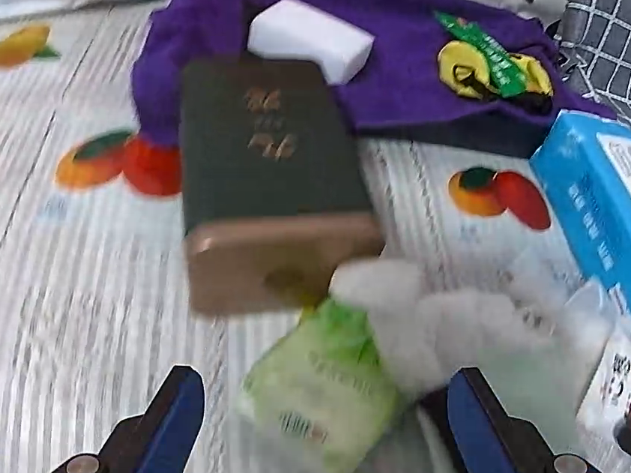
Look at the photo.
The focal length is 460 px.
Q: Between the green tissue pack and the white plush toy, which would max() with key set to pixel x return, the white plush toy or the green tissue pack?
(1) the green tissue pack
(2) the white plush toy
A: (2)
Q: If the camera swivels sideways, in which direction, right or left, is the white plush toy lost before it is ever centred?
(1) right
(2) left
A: (2)
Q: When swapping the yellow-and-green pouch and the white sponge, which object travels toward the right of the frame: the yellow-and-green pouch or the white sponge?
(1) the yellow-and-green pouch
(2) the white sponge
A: (2)
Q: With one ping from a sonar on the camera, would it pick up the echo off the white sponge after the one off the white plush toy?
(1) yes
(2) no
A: (1)
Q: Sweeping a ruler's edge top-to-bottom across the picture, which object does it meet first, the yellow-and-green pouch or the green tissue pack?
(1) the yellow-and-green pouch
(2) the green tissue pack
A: (1)
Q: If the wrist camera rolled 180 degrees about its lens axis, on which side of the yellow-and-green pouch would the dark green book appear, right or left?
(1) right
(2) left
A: (1)
